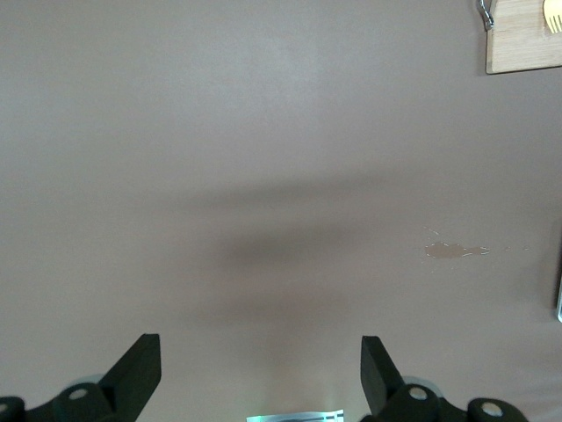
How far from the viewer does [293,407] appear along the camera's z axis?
674 mm

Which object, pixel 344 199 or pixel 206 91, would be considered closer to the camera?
pixel 206 91

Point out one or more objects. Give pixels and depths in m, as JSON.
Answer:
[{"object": "table", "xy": [259, 345], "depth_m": 0.631}]

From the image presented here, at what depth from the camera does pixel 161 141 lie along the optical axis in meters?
0.52

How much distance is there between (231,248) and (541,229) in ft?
1.73

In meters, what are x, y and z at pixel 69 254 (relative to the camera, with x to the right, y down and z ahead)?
(-0.364, 0.068, 0.575)

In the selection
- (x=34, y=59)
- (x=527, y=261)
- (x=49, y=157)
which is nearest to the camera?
(x=34, y=59)

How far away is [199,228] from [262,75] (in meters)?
0.26

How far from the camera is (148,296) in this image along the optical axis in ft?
1.97

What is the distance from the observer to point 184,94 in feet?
1.65

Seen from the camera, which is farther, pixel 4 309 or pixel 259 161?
pixel 4 309

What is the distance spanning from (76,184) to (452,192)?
1.991ft

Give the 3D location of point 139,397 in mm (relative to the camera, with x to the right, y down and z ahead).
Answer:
(-56, 71, 130)

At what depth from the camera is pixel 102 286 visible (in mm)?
592

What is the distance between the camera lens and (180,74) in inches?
19.50

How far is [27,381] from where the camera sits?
0.65 meters

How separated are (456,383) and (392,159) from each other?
1.533 ft

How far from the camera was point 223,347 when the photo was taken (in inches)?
24.86
